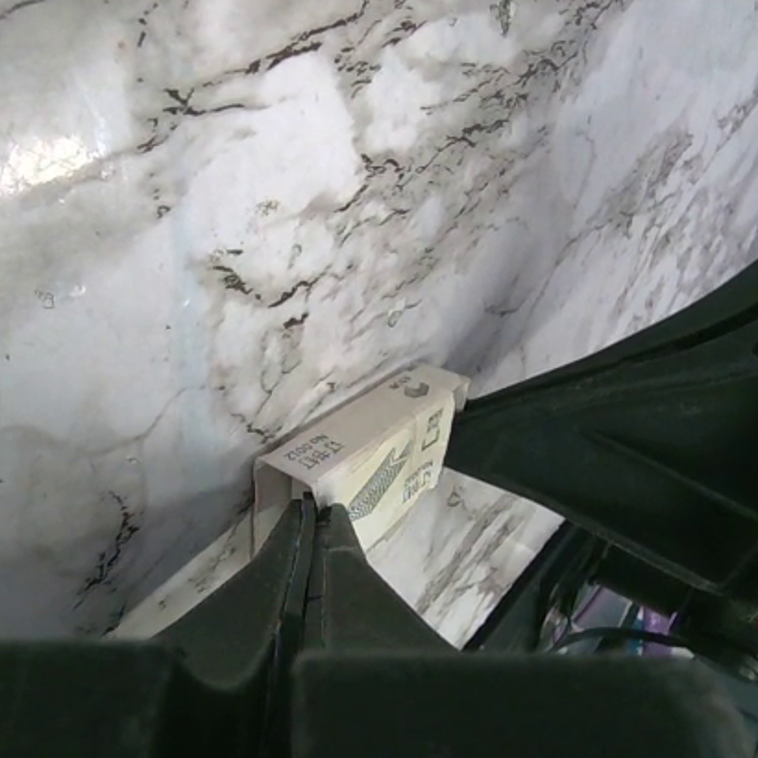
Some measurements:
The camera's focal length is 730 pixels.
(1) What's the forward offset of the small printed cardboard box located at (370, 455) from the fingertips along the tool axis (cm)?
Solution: around 1.3 cm
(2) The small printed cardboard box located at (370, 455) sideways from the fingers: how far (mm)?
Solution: right: 11 mm
